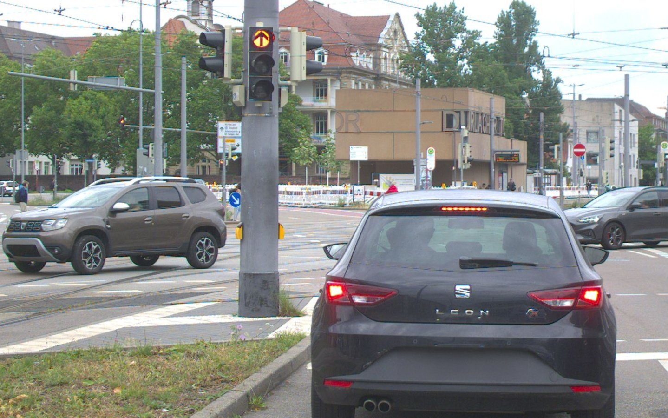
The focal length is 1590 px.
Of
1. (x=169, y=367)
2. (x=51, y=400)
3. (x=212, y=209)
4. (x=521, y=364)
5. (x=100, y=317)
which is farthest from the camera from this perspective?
(x=212, y=209)

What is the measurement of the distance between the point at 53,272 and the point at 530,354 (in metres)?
20.0

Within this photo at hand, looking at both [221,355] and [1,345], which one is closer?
[221,355]

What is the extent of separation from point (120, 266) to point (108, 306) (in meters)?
7.99

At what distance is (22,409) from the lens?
956 cm

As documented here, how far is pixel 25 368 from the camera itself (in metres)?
11.7

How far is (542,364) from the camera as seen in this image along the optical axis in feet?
27.8

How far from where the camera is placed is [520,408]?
849 cm

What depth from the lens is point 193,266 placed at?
2878 centimetres

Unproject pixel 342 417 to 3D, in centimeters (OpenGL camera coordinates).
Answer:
(5, -117, -897)

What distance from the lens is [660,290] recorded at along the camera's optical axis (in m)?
23.1

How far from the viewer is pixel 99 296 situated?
70.2ft

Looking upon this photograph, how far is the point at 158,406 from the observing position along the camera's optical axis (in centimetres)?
962

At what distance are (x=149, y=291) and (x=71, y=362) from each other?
10458 mm

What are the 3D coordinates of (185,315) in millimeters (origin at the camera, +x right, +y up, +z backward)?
(-1638, -1174, -17623)

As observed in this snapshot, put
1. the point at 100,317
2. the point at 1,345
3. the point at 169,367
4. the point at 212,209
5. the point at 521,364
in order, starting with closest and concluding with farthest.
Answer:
the point at 521,364
the point at 169,367
the point at 1,345
the point at 100,317
the point at 212,209

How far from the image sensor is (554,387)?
845 centimetres

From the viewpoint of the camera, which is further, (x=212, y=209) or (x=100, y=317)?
(x=212, y=209)

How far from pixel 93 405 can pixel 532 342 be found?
2862mm

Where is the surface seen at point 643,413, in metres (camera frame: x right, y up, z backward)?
(2.05, -1.34, -10.50)

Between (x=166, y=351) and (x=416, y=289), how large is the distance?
15.0 ft

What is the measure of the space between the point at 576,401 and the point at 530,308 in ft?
1.81

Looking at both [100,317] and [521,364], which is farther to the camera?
[100,317]
